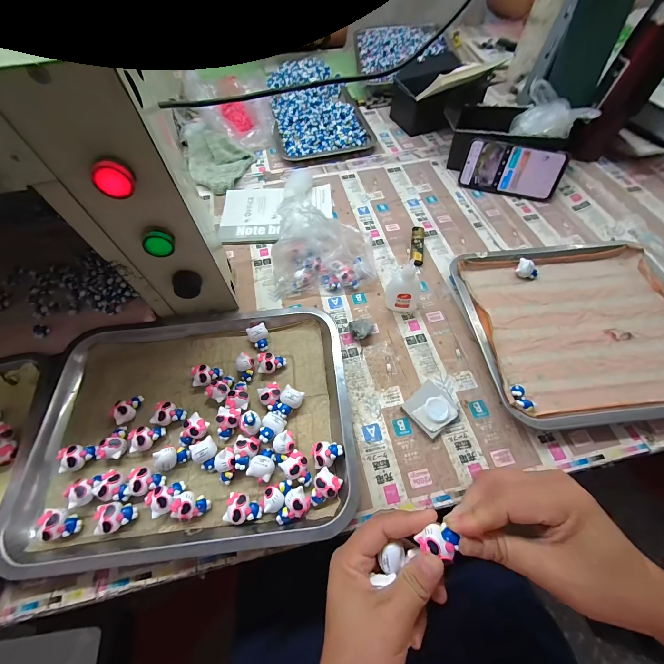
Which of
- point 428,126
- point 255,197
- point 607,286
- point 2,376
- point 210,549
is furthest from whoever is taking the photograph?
point 428,126

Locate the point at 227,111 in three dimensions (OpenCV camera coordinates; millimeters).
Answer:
(-254, -534, 702)

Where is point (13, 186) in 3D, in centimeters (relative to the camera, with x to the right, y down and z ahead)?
(-25.0, -11.4, 22.8)

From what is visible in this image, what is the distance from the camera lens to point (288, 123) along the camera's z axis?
0.653 metres

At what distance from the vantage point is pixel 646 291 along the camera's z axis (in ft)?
1.344

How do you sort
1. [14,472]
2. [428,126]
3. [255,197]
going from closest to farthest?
[14,472], [255,197], [428,126]

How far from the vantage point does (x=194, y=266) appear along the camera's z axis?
1.122 ft

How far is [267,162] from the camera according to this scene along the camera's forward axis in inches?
24.00

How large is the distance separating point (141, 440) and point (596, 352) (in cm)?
56.1

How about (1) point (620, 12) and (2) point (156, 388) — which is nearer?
(2) point (156, 388)

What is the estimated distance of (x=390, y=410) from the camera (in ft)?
1.141

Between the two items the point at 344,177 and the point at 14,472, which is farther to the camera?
the point at 344,177

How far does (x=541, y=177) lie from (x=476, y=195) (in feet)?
0.341

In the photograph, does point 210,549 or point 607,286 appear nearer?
point 210,549

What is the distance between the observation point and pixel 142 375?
1.235 ft

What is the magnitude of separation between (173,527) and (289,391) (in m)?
0.173

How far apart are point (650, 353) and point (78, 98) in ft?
2.065

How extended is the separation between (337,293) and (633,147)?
0.571 meters

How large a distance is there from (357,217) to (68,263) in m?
0.470

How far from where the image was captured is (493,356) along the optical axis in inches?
14.02

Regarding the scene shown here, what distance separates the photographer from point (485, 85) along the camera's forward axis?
0.600 metres

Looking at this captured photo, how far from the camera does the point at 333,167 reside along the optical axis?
59.4 centimetres

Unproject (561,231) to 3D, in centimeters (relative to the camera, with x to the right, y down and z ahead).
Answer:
(38.8, -17.0, 49.1)
